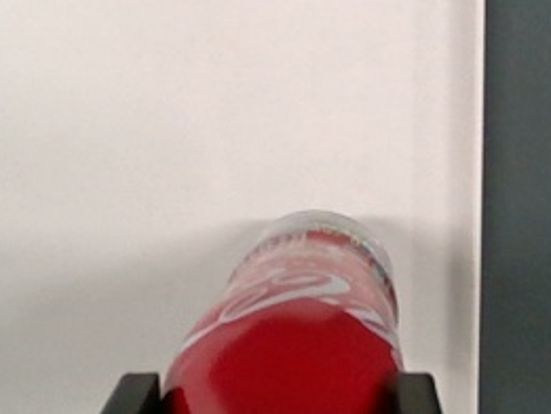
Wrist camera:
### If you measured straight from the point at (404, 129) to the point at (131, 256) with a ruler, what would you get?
11.7 cm

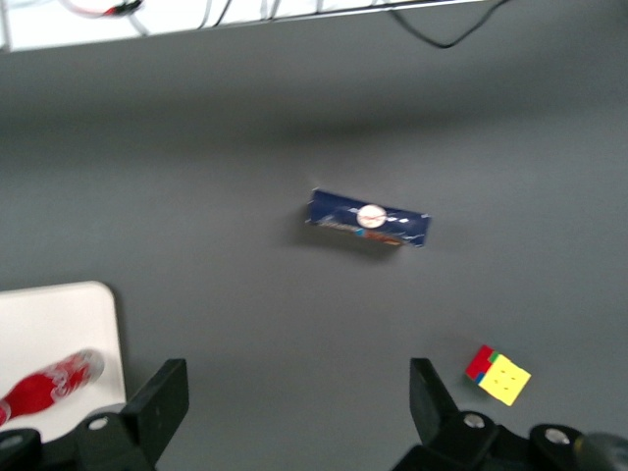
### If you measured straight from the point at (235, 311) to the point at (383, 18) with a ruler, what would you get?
52.9 cm

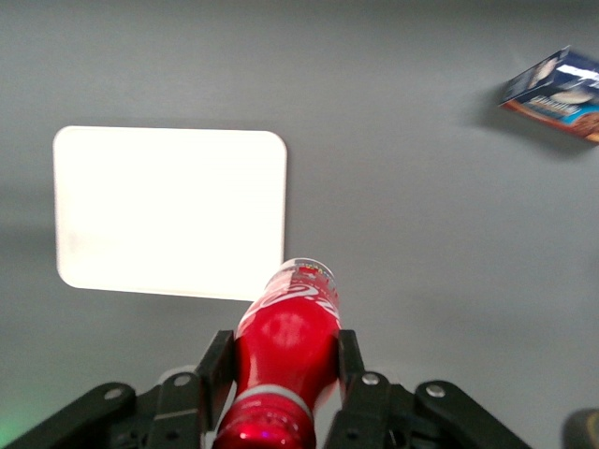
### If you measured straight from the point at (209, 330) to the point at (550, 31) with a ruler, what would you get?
69.0 cm

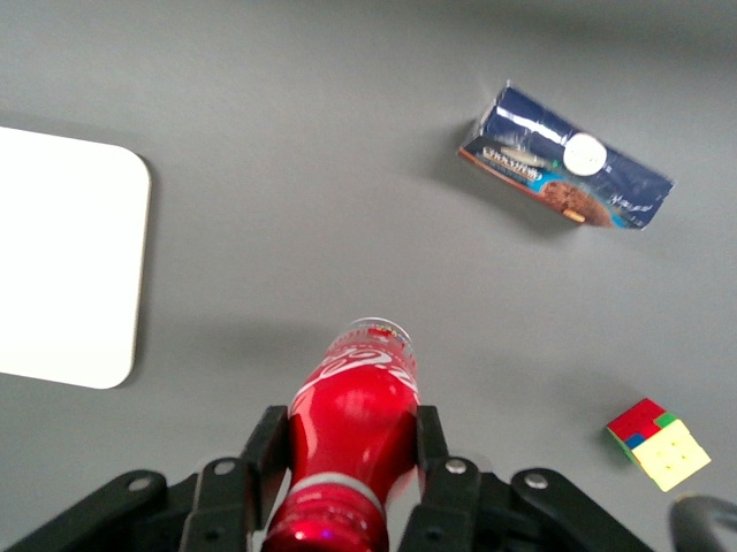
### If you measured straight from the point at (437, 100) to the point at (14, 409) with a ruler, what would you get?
59.2 cm

